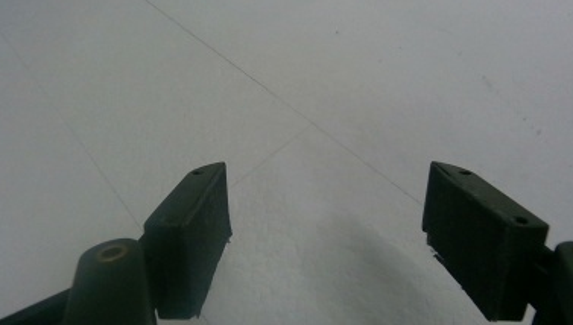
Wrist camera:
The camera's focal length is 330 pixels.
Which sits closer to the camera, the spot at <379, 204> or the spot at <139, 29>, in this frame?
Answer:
the spot at <379, 204>
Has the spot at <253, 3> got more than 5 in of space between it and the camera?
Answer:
yes
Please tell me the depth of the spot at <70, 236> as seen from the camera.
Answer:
approx. 5.8 in
